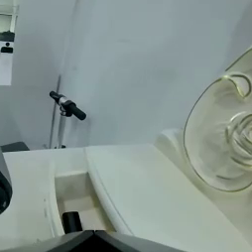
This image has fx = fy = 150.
Ranking the drawer located at x=62, y=191 and the spot at pixel x=4, y=178 by distance from the camera, which comes out farther?
The drawer located at x=62, y=191
The spot at pixel x=236, y=147 and the spot at pixel x=152, y=158: which is further from the camera?
The spot at pixel x=152, y=158
Camera distance of the spot at pixel x=186, y=102? Report lengths in millimeters.
257 mm
The spot at pixel x=110, y=98 or the spot at pixel x=232, y=159, farther from camera?
The spot at pixel x=110, y=98
